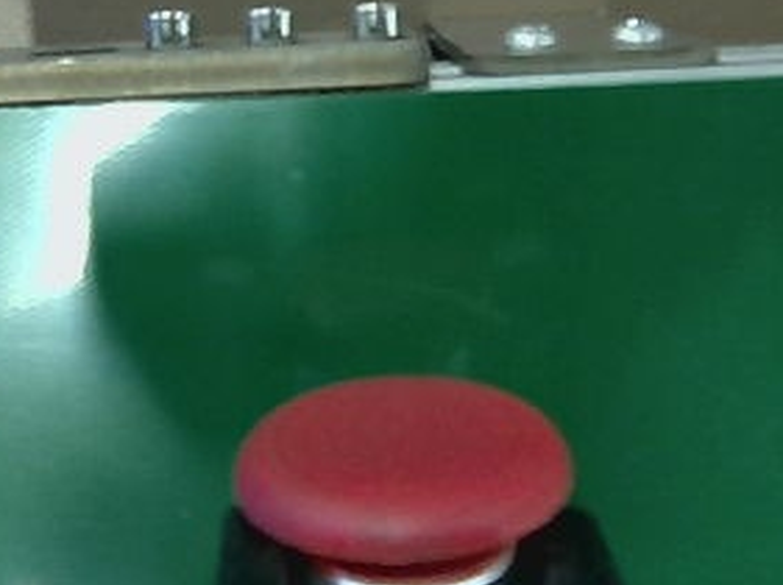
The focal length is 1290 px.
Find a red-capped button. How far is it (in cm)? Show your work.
Pixel: (380, 472)
Endpoints: (235, 472), (569, 472)
Apparent size = 569 - 235 = 334 px
Physical size ~ 3.6 cm
Depth = focal length * physical size / apparent size = 1290 * 3.6 / 334 = 13.9 cm
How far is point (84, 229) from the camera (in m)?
0.177
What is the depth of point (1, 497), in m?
0.184
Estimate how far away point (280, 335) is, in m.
0.179
